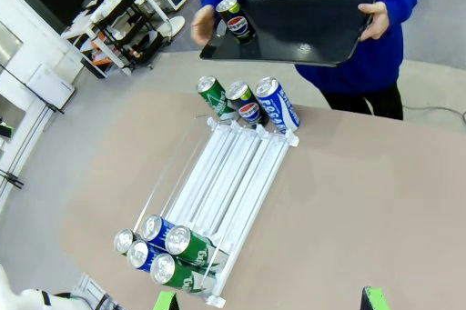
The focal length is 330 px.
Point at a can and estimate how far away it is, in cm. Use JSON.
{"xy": [270, 94], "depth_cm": 61.2}
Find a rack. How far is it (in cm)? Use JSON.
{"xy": [219, 189], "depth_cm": 71.6}
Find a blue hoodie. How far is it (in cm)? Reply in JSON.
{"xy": [371, 70], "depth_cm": 86.9}
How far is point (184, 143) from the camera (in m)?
0.837
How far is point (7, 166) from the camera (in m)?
2.999
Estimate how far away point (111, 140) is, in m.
1.003
